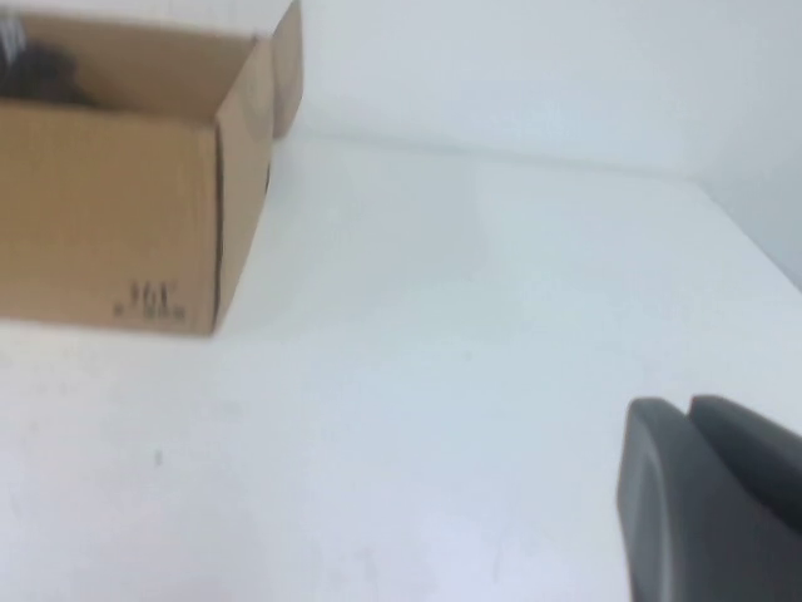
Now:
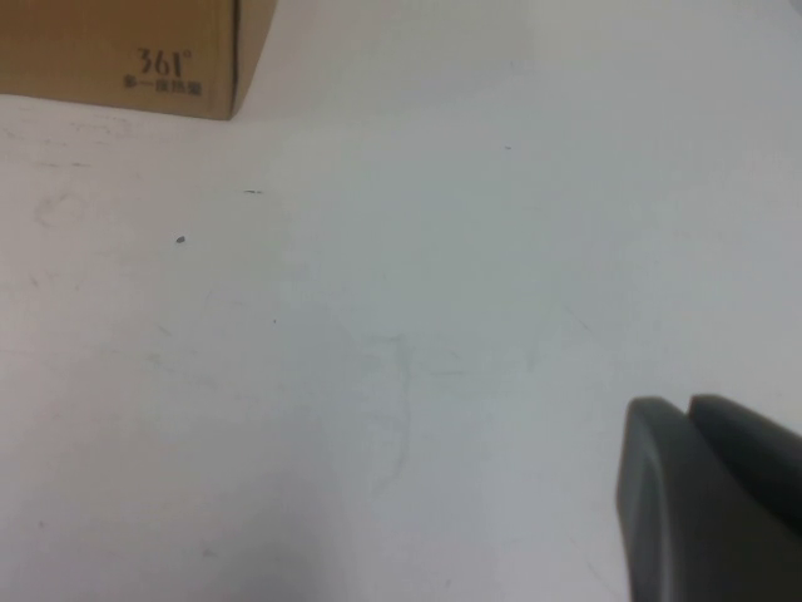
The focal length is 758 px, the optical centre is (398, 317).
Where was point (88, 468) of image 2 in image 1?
out of view
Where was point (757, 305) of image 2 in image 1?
hidden
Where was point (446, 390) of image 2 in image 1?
out of view
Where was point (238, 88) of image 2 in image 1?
[219, 309]
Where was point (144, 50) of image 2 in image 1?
[134, 282]
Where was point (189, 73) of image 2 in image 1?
[174, 300]
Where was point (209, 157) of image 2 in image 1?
[191, 374]
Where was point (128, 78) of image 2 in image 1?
[118, 307]
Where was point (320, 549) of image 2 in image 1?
out of view
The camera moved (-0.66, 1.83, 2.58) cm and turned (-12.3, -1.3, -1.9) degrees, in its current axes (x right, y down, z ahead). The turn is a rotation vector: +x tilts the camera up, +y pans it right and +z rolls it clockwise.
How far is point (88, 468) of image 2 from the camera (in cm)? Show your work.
In image 1: out of view, so can't triangulate
Depth by eye: about 23.5 cm
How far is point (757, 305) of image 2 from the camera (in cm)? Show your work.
In image 1: hidden, so can't triangulate
Depth by eye: about 32.4 cm
